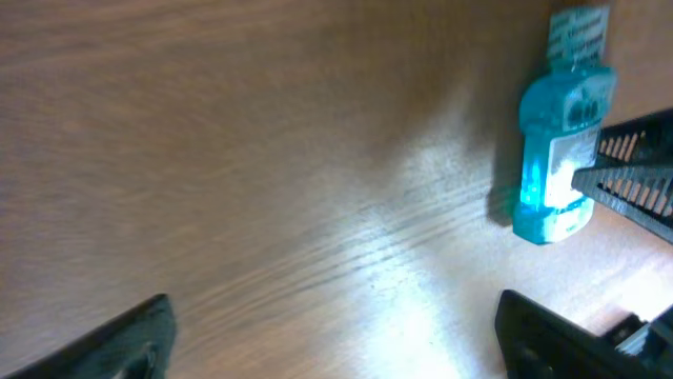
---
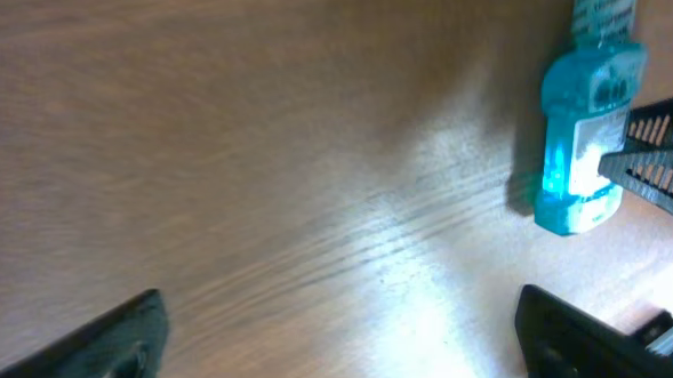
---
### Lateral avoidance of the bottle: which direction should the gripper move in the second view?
left

